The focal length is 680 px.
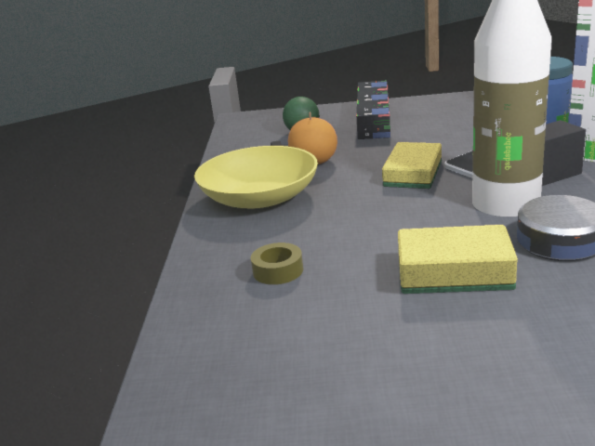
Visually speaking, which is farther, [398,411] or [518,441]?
[398,411]

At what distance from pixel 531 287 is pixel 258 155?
1.384 ft

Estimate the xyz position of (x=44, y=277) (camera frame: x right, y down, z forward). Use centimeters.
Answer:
(-77.2, 16.6, 211.7)

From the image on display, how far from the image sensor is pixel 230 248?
0.746 metres

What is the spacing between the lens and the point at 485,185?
74.4 cm

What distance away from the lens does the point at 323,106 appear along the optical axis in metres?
1.174

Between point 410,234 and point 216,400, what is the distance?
0.252 m

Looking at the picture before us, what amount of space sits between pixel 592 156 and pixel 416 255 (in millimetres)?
364

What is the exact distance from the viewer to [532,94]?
685 millimetres

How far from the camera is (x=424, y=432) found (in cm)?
47.4

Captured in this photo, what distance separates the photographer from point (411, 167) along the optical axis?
831 millimetres

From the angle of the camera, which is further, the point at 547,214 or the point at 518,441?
the point at 547,214

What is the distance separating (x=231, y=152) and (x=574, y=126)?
43.0cm

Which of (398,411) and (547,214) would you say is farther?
(547,214)

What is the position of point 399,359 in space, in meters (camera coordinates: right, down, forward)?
(0.082, 0.110, 0.548)

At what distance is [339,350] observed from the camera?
566 millimetres

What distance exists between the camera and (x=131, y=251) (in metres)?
2.213
